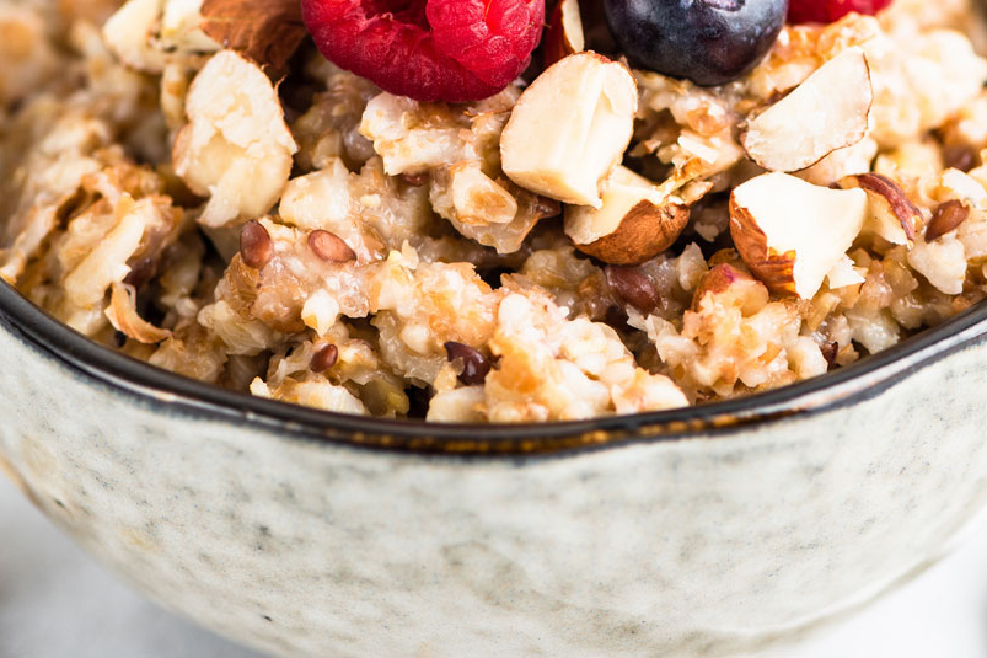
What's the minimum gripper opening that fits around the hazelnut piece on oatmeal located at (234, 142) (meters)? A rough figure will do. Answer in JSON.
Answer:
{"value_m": 0.01}
